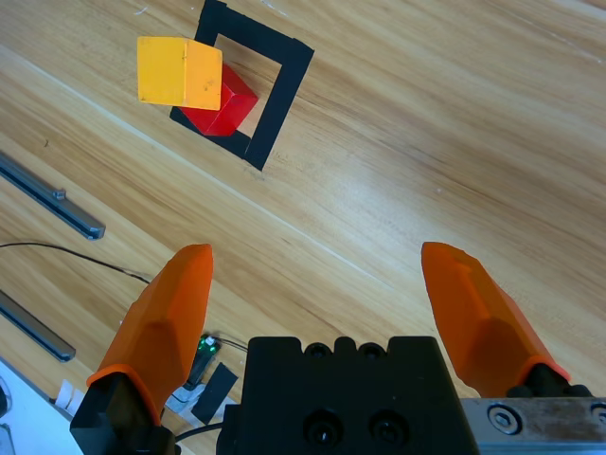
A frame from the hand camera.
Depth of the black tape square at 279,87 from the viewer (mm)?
290mm
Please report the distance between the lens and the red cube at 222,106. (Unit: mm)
267mm
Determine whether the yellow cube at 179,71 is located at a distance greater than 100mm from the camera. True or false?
true
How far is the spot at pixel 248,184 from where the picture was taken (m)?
0.322m
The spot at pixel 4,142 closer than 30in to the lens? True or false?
true
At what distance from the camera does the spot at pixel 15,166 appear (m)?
0.411m
